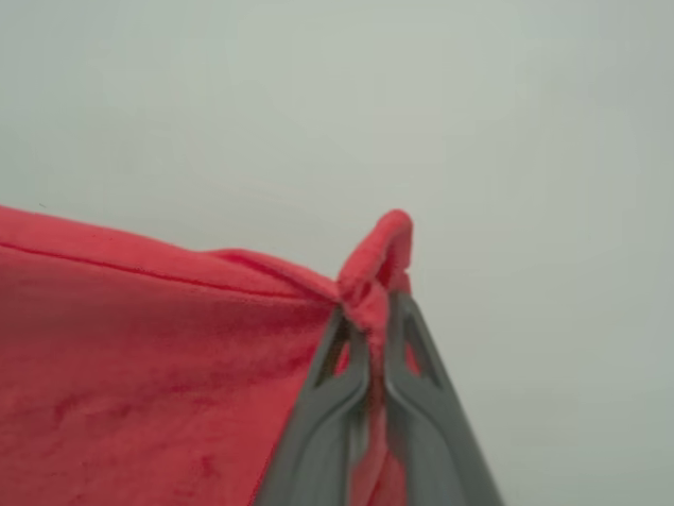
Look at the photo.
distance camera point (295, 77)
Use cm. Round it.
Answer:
Point (295, 77) sits about 53 cm away.
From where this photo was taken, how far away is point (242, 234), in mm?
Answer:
598 mm.
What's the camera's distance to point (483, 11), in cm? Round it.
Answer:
Depth: 46 cm.
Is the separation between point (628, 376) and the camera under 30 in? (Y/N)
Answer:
Y
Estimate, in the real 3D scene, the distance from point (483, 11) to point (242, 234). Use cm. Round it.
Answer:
It comes to 34 cm.
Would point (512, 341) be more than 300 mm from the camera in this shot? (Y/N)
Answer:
Y
